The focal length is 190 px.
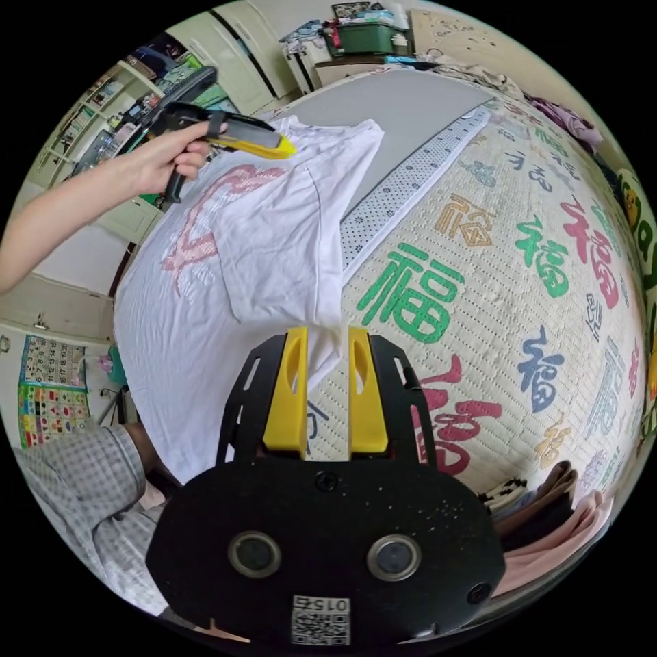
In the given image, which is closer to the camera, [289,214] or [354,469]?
[354,469]

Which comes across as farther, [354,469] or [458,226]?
[458,226]

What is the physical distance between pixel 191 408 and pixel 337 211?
0.432 meters

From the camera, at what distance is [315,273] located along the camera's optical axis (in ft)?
0.887

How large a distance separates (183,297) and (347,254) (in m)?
0.343

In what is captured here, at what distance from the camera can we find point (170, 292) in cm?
35.0

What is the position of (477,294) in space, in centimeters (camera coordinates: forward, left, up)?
(21.5, -20.2, 5.2)

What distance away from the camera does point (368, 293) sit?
0.260 meters

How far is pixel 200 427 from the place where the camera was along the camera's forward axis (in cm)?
27.7

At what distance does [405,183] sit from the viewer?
0.258 metres

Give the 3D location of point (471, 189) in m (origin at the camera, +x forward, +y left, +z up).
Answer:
(0.234, -0.261, 0.263)

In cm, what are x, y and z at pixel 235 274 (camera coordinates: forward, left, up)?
(30.0, 16.4, 10.0)

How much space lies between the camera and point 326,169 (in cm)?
29.2

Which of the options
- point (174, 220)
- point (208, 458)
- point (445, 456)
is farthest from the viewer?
point (174, 220)

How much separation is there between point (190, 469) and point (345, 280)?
0.477 metres

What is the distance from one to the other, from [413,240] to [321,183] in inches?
7.82

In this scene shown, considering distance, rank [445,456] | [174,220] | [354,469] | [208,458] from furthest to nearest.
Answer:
[174,220] > [208,458] > [445,456] > [354,469]

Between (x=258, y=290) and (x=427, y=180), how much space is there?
35.3 centimetres

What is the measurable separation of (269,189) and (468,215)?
14.70 inches

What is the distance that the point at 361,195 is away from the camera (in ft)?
0.894

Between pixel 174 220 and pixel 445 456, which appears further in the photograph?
pixel 174 220

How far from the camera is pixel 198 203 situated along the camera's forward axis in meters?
0.386

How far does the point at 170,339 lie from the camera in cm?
32.6
